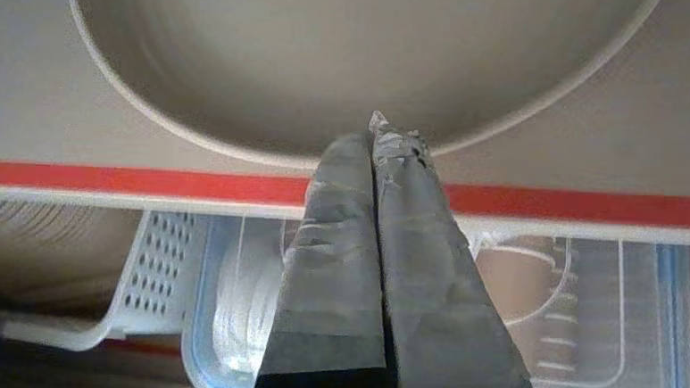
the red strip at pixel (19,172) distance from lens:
21 cm.
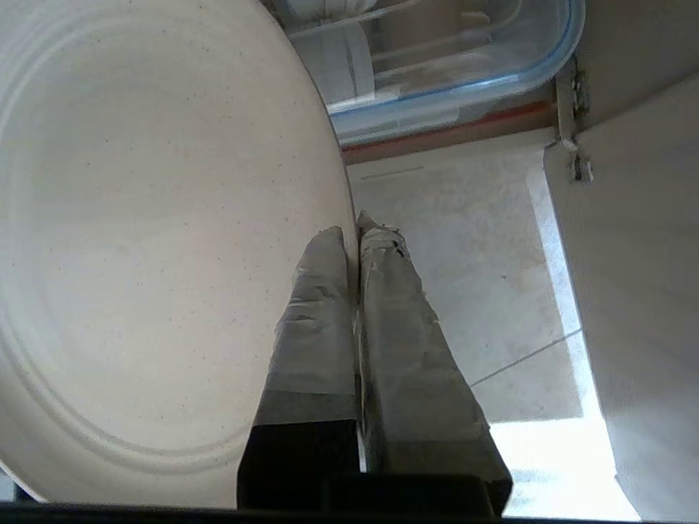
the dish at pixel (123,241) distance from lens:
18 cm.
